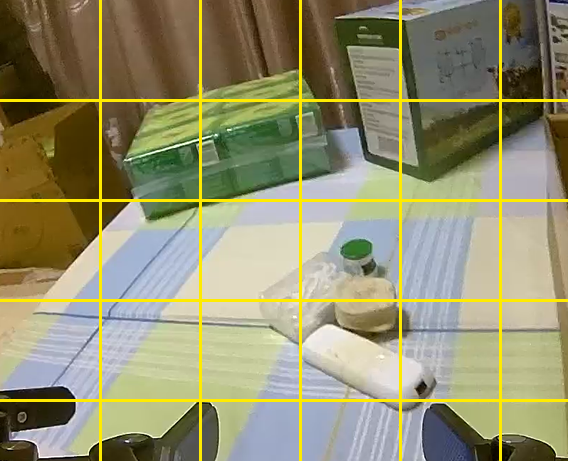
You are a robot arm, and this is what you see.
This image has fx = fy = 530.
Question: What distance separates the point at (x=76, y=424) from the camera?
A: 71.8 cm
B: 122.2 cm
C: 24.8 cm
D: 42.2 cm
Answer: D: 42.2 cm

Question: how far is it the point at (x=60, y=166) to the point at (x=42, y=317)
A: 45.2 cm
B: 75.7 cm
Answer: B: 75.7 cm

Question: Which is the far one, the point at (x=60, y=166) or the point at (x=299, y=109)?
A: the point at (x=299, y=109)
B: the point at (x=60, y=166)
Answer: B: the point at (x=60, y=166)

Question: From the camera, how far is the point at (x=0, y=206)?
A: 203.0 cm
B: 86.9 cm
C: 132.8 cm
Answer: C: 132.8 cm

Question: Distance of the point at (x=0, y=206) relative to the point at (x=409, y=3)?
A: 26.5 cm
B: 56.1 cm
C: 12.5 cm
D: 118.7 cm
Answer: D: 118.7 cm

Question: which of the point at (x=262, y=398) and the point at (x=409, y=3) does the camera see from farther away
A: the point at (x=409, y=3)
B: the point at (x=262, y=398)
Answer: A: the point at (x=409, y=3)

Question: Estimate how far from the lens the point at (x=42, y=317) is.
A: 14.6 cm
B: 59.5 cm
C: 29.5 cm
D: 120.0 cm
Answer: B: 59.5 cm

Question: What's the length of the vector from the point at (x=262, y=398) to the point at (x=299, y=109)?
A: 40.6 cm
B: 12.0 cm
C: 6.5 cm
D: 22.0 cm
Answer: A: 40.6 cm

